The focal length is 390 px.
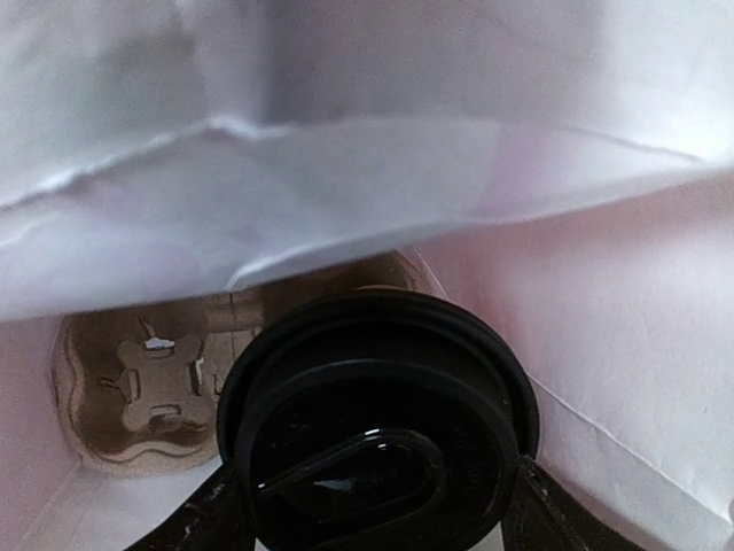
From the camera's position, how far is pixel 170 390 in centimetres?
16.7

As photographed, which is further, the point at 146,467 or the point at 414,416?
the point at 146,467

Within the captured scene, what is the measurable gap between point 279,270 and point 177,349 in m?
0.066

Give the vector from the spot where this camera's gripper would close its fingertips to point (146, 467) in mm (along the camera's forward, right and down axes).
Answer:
(64, -115, 43)

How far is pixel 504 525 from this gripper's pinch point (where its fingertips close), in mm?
34

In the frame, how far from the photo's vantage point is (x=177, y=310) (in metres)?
0.179

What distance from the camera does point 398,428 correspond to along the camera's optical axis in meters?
0.073

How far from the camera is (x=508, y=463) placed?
7.4 centimetres

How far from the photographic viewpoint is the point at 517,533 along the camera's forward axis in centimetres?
6.3

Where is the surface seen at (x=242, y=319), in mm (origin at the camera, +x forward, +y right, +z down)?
(180, -63, 23)

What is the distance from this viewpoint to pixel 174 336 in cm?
17.6

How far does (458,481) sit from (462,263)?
0.149m

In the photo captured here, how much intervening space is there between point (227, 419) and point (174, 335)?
11.1cm

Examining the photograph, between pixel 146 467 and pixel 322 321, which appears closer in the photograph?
pixel 322 321

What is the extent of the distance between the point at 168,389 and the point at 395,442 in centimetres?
14.3

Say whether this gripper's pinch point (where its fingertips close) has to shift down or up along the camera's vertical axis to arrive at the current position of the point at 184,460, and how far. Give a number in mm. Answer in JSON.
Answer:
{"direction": "down", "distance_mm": 36}

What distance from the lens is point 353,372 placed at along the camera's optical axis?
0.233 feet

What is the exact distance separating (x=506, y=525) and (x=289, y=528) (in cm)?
5.0

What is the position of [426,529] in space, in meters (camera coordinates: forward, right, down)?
(0.076, 0.012, 0.060)

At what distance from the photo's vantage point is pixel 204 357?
17.3cm

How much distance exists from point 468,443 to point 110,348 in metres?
0.185

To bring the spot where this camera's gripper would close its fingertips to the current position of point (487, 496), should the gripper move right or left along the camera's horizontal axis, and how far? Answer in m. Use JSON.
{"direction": "right", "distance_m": 0.026}

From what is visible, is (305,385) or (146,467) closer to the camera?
(305,385)

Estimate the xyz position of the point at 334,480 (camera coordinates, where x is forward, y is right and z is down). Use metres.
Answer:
(0.074, -0.008, 0.044)

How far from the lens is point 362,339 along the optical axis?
0.253 feet
